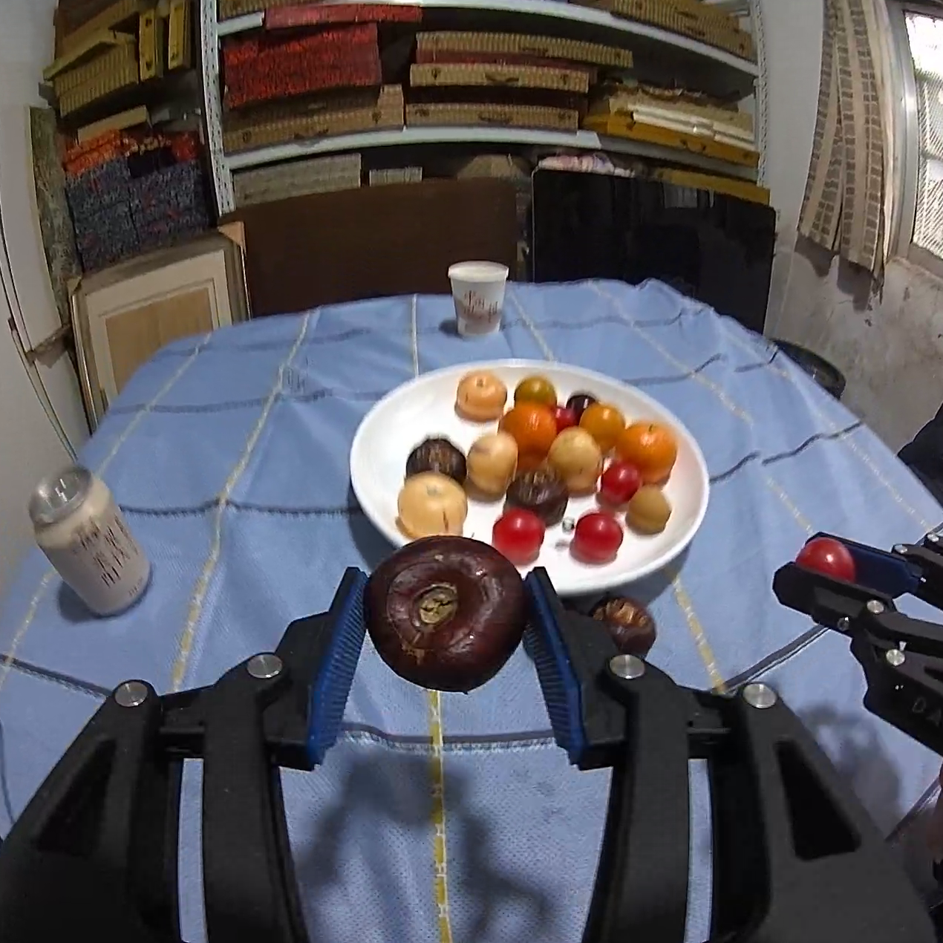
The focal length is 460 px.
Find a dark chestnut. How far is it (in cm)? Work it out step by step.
Location: (444, 603)
Opposite edges: (366, 610), (524, 616)
Span in pixels = √((524 - 366)² + (616 - 610)²) = 158 px
True span ≈ 3.8 cm
Distance from the camera = focal length × true span / span in pixels = 460 × 3.8 / 158 = 11.1 cm
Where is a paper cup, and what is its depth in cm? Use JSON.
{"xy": [477, 281], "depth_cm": 50.0}
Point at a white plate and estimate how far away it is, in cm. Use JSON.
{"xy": [415, 412], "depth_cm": 37.8}
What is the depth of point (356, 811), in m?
0.164
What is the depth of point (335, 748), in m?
0.188
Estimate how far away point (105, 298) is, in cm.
107.2
